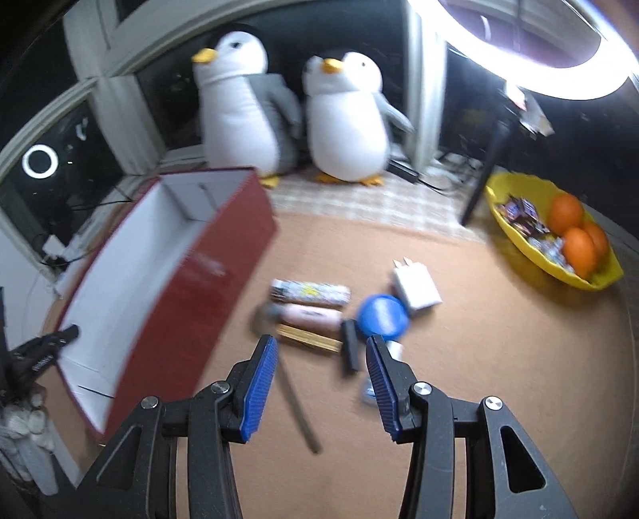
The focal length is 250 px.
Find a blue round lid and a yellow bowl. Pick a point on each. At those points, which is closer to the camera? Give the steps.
Blue round lid: pixel (382, 314), depth ~ 22.8 cm
Yellow bowl: pixel (502, 188), depth ~ 28.2 cm
Compare the depths: 22.8 < 28.2
Answer: blue round lid
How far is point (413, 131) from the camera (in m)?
0.32
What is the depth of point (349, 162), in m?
0.32
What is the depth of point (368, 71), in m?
0.23
